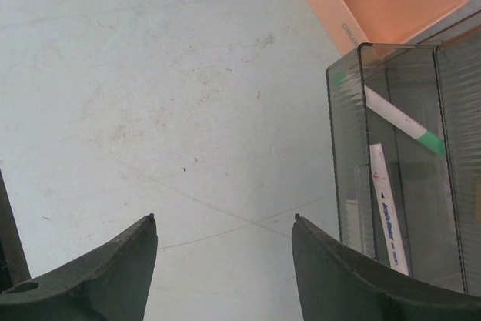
Query: For someone behind the camera facing the same way, is the green-tipped white pen @ (382, 107) on their left-hand side?
Result: no
Query: To centre the white marker @ (386, 209) in the shot, which way should the camera pan, right or left?
Result: right
